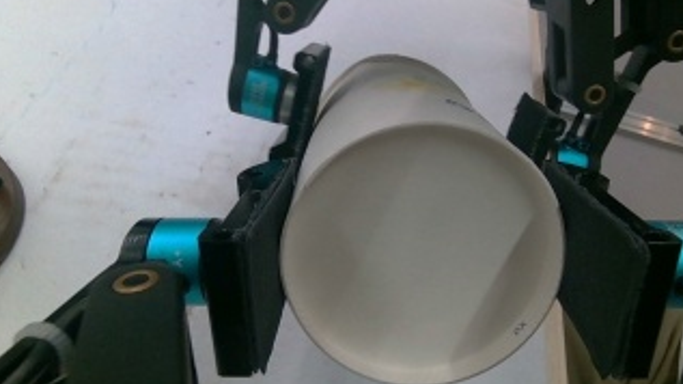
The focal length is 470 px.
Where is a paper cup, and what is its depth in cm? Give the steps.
Pixel: (421, 259)
Edge pixels: (309, 332), (502, 138)
Span in pixels = sqrt((502 - 309)^2 + (332 - 138)^2) = 274 px
Actual span ≈ 4.7 cm
Distance = focal length * actual span / span in pixels = 470 * 4.7 / 274 = 8.1 cm
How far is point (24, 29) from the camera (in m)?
0.303
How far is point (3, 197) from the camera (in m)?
0.221
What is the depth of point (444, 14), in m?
0.377
